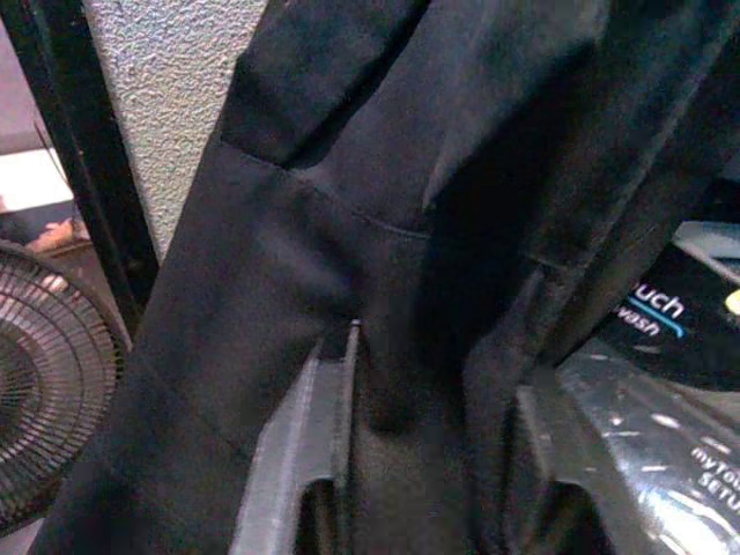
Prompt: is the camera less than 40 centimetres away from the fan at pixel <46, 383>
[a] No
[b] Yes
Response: [a]

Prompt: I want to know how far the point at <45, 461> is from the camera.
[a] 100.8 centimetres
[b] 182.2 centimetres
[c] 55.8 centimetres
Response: [c]

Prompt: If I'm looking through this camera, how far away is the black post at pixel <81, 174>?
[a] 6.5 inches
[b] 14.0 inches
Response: [b]

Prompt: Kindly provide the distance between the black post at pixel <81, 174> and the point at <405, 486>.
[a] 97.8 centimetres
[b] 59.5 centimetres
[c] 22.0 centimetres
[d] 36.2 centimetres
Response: [d]

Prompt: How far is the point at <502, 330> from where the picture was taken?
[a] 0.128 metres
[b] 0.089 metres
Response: [b]

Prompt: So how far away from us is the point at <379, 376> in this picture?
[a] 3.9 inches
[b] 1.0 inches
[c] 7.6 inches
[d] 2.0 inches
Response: [a]

